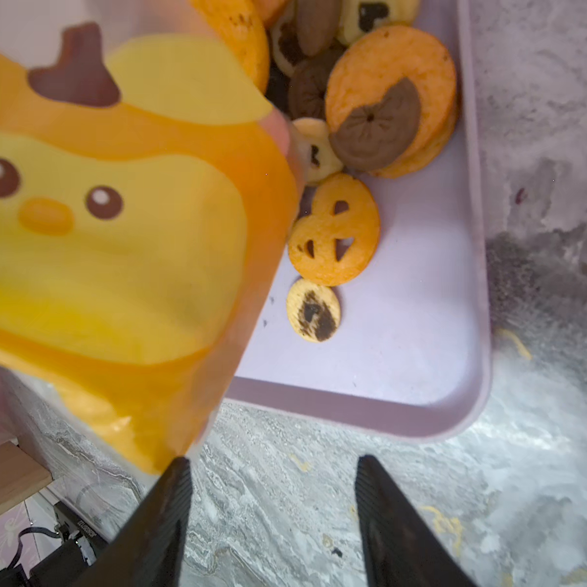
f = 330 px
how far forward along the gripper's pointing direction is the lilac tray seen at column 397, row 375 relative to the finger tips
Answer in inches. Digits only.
2.2
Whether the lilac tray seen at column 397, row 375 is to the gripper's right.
yes
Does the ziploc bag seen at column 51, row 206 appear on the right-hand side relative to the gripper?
no
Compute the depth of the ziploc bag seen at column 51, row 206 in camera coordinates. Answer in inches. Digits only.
2.8
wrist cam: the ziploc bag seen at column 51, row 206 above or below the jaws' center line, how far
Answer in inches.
up by 2.8
